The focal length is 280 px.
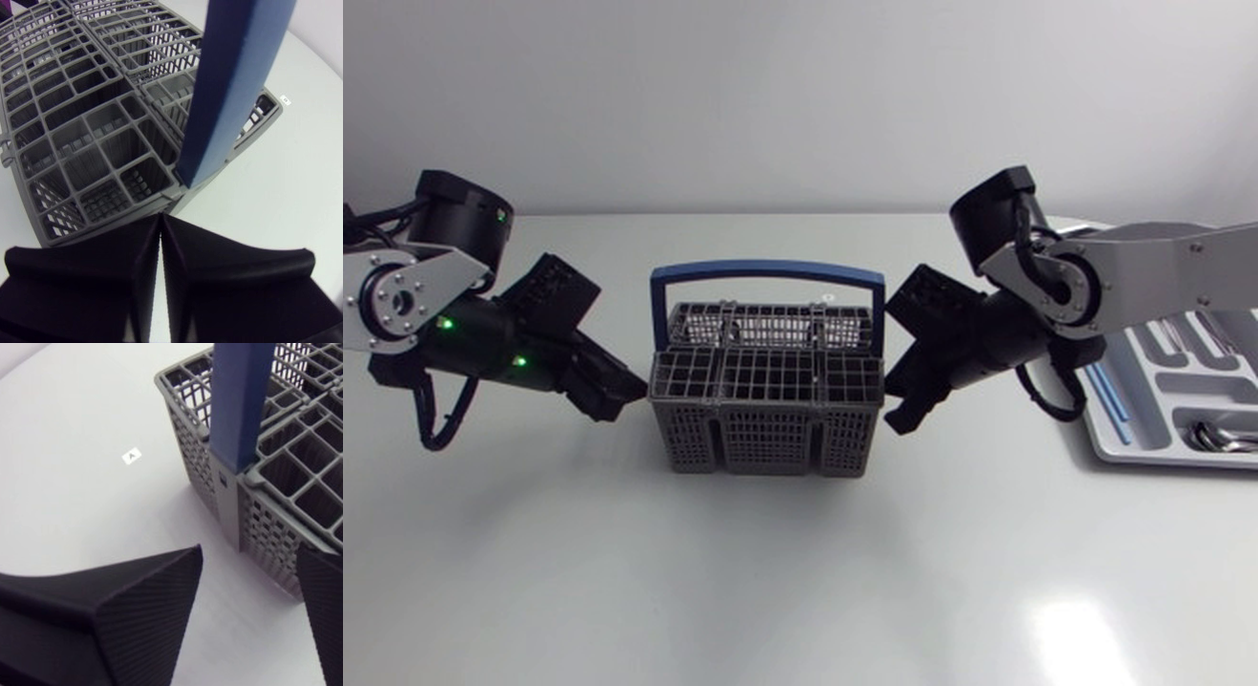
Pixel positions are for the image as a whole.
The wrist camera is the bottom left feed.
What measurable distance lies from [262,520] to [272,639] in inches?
4.33

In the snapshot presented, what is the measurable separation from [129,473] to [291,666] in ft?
0.723

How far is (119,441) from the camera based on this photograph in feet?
0.971

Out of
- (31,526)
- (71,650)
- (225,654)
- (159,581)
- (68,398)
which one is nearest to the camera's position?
(71,650)

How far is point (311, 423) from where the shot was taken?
4.88 inches

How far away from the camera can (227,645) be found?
195mm

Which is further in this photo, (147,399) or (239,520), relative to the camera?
(147,399)

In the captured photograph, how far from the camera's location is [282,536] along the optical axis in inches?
5.00

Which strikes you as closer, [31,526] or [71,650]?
[71,650]

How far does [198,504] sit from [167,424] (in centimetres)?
10.2

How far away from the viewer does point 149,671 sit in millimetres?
73

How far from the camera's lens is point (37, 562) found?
0.259 m

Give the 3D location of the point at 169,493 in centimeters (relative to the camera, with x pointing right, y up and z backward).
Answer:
(-0.2, 1.8, -25.6)

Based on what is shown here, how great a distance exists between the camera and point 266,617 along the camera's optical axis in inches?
7.70

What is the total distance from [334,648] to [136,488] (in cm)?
22.2

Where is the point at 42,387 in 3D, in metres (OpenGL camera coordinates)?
(-0.212, 0.182, -0.380)

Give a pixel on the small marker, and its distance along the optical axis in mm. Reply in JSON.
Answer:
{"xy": [130, 456], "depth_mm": 284}

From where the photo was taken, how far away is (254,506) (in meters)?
0.130
